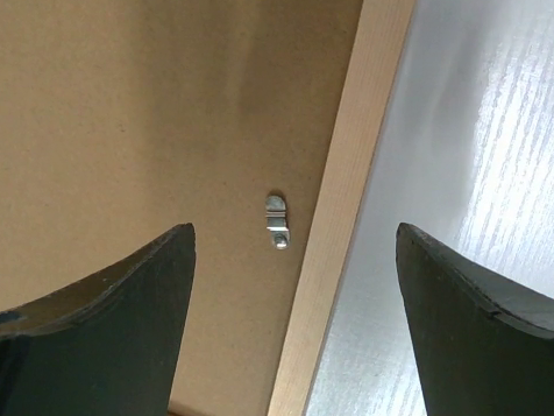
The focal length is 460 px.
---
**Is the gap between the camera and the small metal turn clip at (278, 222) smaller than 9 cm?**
no

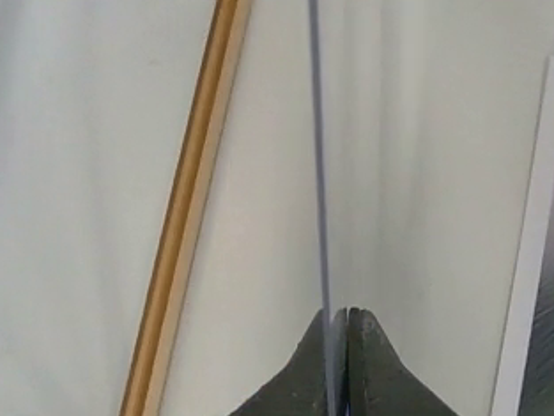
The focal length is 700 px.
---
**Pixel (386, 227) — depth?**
51.3 cm

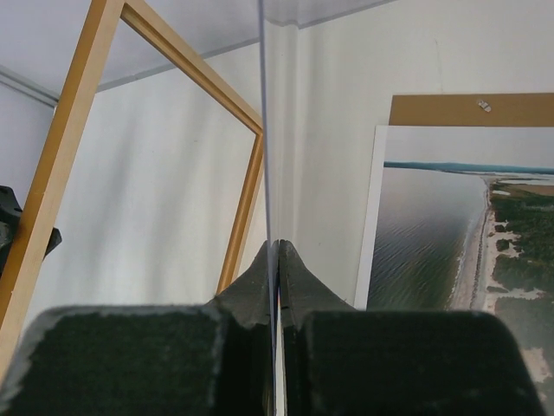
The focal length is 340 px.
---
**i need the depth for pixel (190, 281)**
58.6 cm

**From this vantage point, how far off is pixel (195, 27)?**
62.0 cm

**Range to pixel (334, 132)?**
53.5 cm

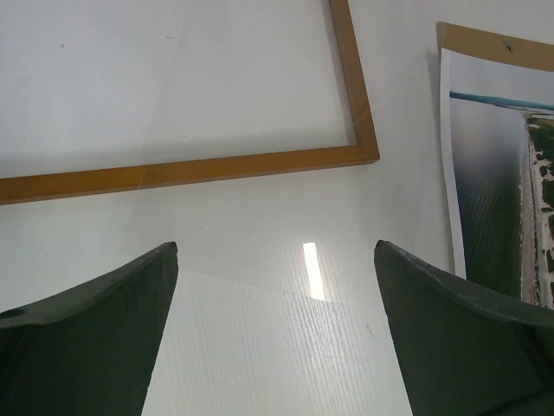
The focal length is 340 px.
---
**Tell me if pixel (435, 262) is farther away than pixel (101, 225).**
yes

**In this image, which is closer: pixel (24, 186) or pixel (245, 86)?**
pixel (24, 186)

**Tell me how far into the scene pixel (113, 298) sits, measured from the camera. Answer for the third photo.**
64.9 cm

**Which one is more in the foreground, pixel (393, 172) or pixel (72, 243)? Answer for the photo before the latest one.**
pixel (393, 172)

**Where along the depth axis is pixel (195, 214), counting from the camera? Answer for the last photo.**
34.7 cm

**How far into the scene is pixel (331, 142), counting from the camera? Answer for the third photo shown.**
53.3 cm

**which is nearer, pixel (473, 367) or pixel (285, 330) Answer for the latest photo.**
pixel (473, 367)

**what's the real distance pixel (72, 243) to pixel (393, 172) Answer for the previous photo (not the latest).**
66.9 cm

